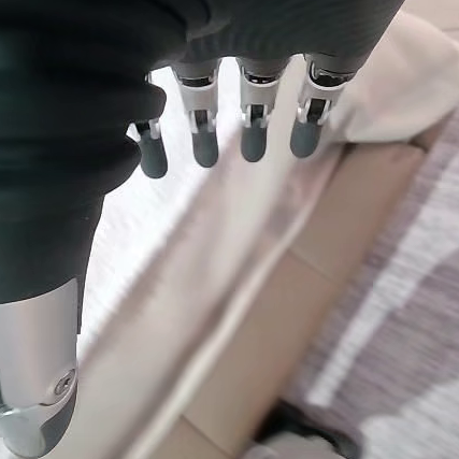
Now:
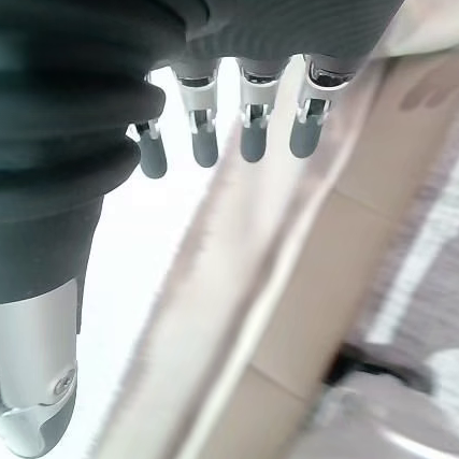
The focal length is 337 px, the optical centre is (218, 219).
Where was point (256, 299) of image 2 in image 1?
[201, 348]
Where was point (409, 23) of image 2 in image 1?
[365, 114]
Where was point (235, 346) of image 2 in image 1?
[174, 395]
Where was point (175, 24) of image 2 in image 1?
on the gripper
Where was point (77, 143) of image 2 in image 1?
on the gripper
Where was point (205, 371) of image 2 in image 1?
[139, 418]
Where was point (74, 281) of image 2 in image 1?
on the gripper
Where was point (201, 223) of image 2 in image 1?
[153, 269]
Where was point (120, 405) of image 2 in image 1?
hidden
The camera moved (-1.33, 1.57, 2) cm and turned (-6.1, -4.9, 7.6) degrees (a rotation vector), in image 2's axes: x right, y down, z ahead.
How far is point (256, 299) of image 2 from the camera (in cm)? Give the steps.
In image 1: (201, 348)
Lens distortion: small
Without the rotation = (201, 348) rotated by (6.1, 4.9, -7.6) degrees = (244, 308)
Parallax in x = 244 − 256 = -12 px
Pixels from centre = 244 − 218 = 26 px
Depth = (focal length × move right − pixels from centre × move ahead) ÷ parallax = (337 × (-1.33) − 26 × 2) ÷ (-12) = (-448.21 − 52) ÷ (-12) = -500.21 ÷ (-12) = 41.7 cm
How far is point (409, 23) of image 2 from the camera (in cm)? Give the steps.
In image 1: (365, 114)
Lens distortion: small
Without the rotation = (365, 114) rotated by (6.1, 4.9, -7.6) degrees = (389, 45)
Parallax in y = 45 − 23 = 22 px
Pixels from centre = 45 − 219 = -174 px
Depth = (focal length × move down − pixels from centre × move ahead) ÷ parallax = (337 × 1.57 − (-174) × 2) ÷ 22 = (529.09 − (-348)) ÷ 22 = 877.09 ÷ 22 = 39.9 cm
